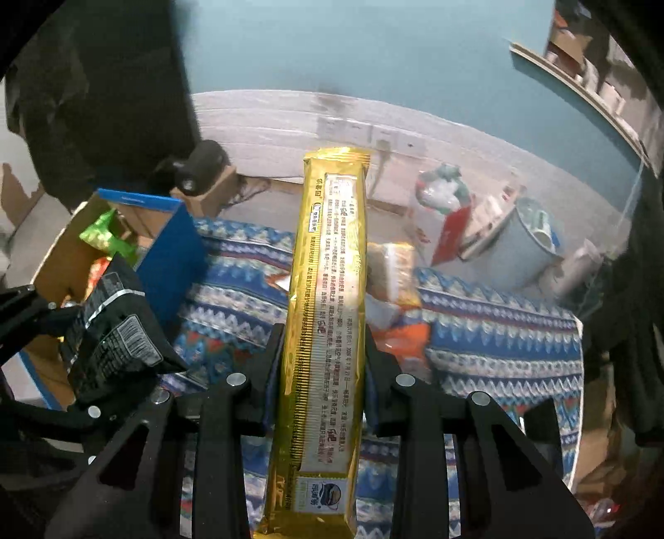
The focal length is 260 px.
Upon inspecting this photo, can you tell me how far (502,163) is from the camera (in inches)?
24.30

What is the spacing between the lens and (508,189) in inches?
24.76

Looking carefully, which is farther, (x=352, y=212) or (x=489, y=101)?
(x=489, y=101)

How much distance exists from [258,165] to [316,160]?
0.902 m

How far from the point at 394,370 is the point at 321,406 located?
0.096 feet

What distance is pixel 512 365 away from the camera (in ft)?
0.911

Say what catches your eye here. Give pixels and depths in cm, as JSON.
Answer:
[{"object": "black bag", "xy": [112, 332], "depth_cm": 9.7}, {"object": "long gold snack pack", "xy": [328, 315], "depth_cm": 9.5}, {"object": "blue patterned cloth", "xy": [498, 332], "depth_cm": 29.5}, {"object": "white bucket", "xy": [527, 249], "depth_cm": 58.3}, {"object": "box", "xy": [166, 249], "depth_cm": 26.1}]

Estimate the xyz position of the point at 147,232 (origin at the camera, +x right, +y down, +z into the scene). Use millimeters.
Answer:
(-296, -60, 359)

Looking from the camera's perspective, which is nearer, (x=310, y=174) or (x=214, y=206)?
(x=310, y=174)

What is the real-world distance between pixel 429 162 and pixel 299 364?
819mm

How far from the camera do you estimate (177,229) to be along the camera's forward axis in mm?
273

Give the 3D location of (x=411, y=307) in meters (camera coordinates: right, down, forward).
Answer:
(0.113, 0.050, 0.304)

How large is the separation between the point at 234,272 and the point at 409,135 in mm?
658

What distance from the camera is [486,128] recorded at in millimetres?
555

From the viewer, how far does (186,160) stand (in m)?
0.782

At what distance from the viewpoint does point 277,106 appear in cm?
70.7

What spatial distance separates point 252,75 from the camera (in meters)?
0.620

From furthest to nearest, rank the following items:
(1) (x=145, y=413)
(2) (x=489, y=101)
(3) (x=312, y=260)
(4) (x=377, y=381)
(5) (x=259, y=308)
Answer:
(2) (x=489, y=101) → (5) (x=259, y=308) → (3) (x=312, y=260) → (4) (x=377, y=381) → (1) (x=145, y=413)
